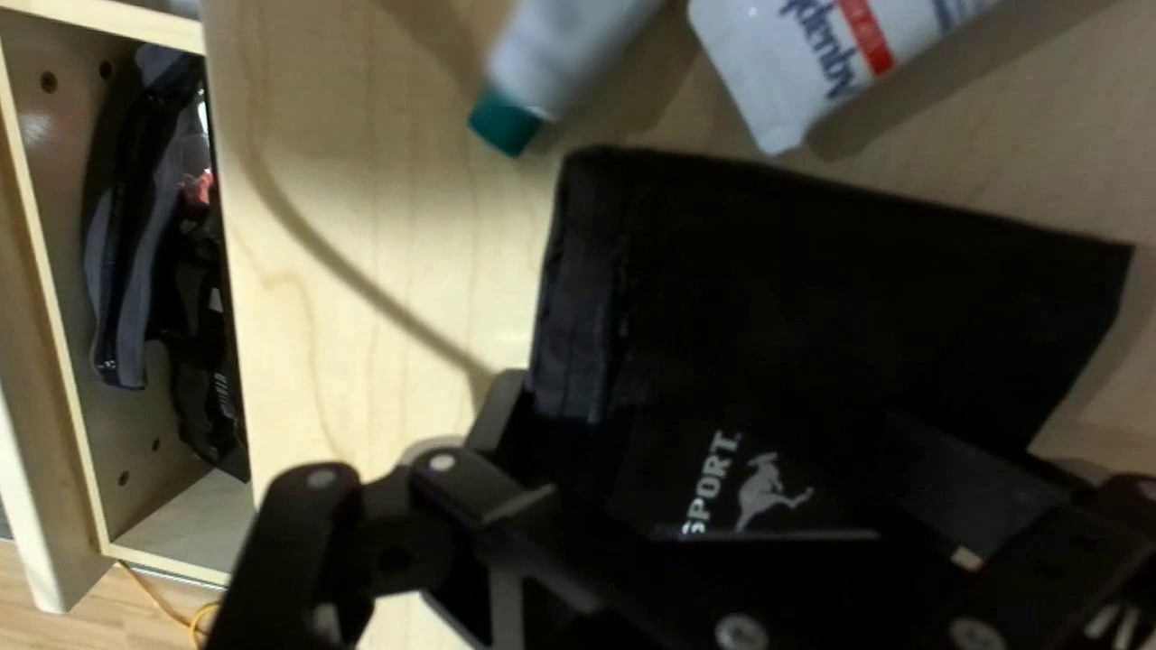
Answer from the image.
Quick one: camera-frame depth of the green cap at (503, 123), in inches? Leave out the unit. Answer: 4.5
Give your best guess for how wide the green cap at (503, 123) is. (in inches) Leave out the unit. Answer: 0.4
